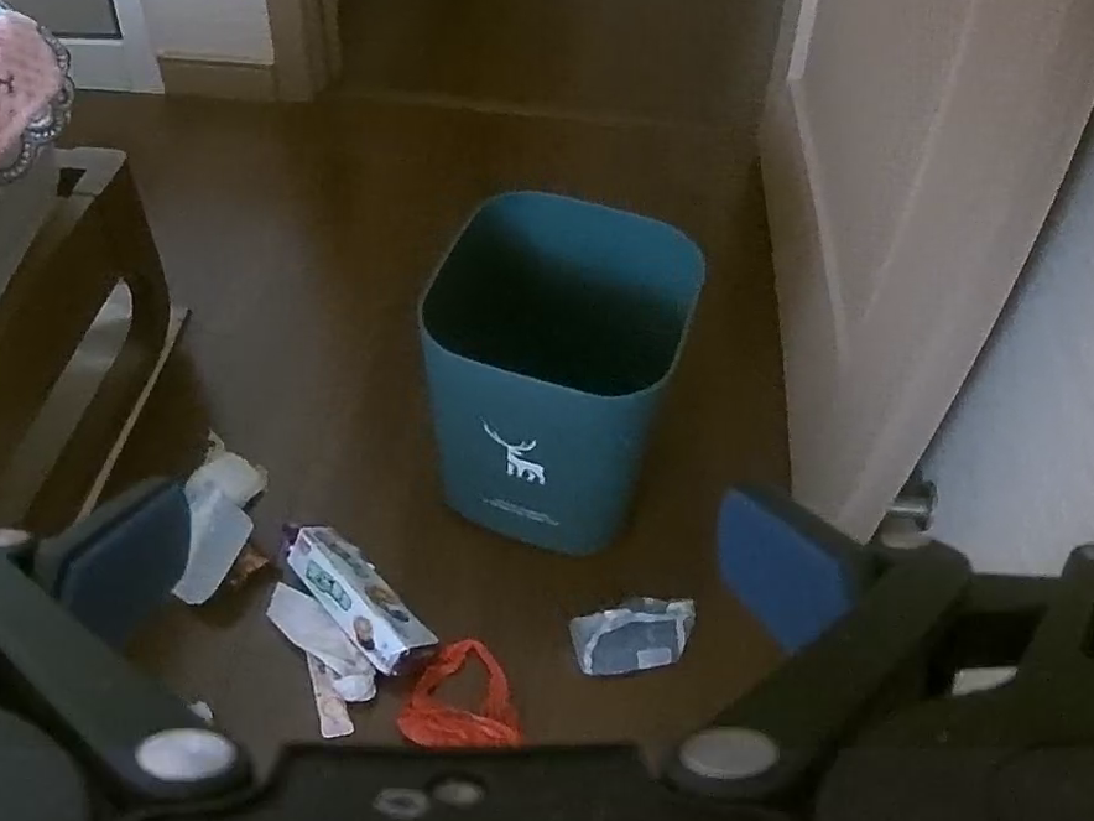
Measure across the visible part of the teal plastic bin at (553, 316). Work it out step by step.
True size ~ 33.5 cm
Edge pixels: (484, 525), (592, 205)
Size in pixels = sqrt((592 - 484)**2 + (525 - 205)**2) = 338 px
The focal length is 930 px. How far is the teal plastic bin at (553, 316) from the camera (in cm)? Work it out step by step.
Depth = focal length * true size / size in pixels = 930 * 33.5 / 338 = 92.2 cm
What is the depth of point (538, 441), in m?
0.779
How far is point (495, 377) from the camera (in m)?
0.738
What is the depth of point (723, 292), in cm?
118.1
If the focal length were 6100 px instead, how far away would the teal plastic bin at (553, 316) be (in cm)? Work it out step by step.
Depth = focal length * true size / size in pixels = 6100 * 33.5 / 338 = 604.6 cm
